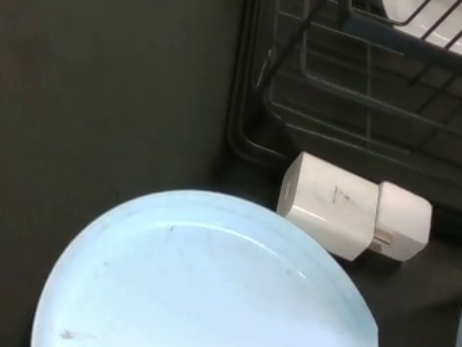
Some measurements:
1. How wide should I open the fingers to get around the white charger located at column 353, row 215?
0.05 meters
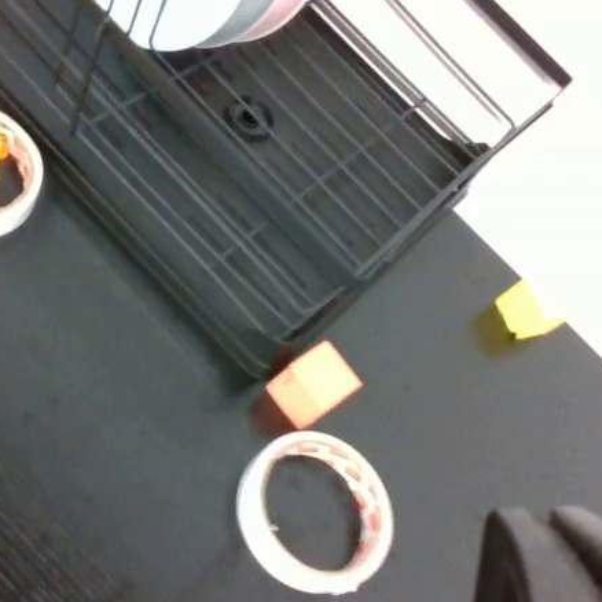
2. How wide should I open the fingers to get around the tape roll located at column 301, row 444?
0.10 meters
